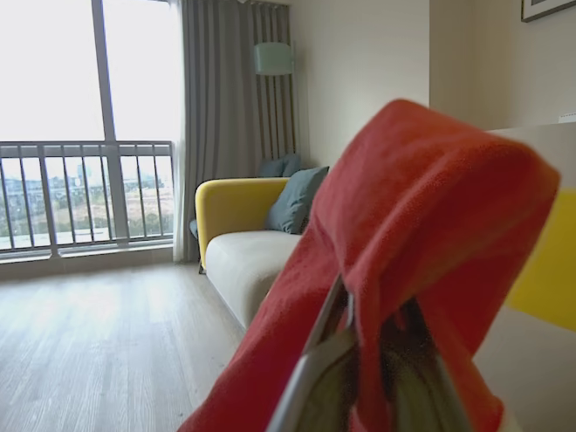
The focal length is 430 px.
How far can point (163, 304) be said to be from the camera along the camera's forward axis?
2495 millimetres

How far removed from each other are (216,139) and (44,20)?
1.438 m

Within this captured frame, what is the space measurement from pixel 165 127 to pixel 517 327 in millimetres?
3269

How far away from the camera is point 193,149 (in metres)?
3.489

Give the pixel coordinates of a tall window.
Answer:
(40,67)

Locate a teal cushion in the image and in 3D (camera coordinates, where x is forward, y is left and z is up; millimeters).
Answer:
[298,198], at (2447, -67, 98)

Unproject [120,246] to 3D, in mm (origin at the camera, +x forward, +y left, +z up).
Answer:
(3557, 1246, -230)

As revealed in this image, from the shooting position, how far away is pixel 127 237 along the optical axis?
3653 millimetres

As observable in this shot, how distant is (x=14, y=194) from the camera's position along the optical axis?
3429 mm

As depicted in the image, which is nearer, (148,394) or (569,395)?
(569,395)

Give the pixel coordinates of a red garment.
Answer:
(421,188)

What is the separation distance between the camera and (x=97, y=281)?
10.155 ft

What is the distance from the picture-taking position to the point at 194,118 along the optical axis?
3464 mm

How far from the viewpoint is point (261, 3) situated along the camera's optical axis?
11.461 ft

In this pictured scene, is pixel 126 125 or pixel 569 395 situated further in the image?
pixel 126 125

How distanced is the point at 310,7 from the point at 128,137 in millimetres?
1719

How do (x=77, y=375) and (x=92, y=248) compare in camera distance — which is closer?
(x=77, y=375)

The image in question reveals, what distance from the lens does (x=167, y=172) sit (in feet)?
12.077

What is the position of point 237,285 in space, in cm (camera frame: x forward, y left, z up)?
(183.4, 19.6, -28.5)

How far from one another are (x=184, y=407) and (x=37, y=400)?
0.527 meters
